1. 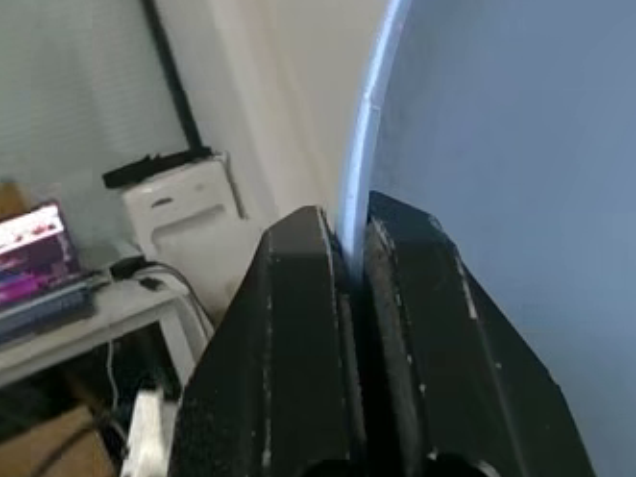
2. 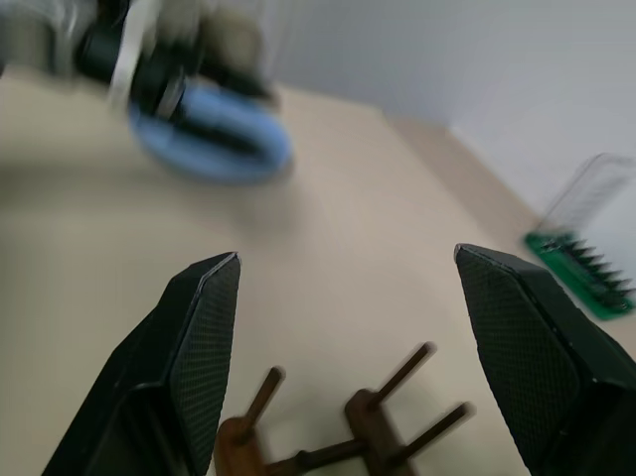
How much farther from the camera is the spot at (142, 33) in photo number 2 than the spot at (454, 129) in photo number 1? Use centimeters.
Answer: 15.0 centimetres
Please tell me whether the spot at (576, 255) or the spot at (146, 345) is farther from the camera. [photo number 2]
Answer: the spot at (576, 255)
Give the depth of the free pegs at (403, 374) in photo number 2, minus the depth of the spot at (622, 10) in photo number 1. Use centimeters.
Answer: 11.4 centimetres
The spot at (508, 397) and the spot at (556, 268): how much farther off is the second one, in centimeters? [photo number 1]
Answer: about 6.4 centimetres
